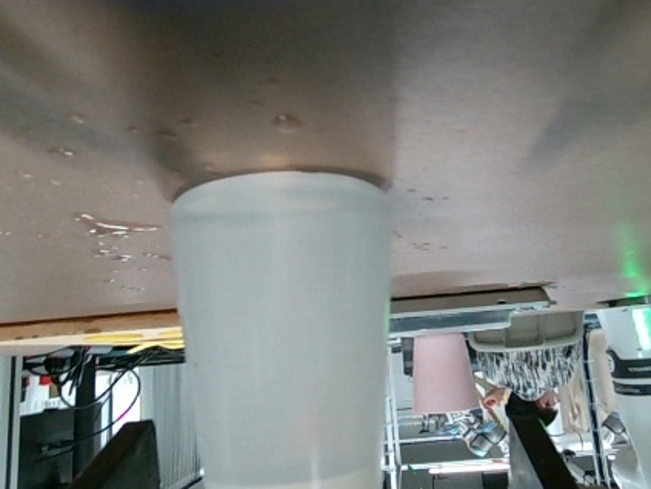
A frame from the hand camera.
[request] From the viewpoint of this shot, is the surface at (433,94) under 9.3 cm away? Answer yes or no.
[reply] no
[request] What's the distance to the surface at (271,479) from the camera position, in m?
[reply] The depth is 0.158 m.
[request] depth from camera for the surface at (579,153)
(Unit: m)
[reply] 0.163 m from the camera.
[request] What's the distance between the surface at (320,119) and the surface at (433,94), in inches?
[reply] It comes to 1.0 in.
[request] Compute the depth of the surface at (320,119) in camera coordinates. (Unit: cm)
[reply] Approximately 12.9 cm.
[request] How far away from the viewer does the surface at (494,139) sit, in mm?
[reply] I'd say 148 mm.
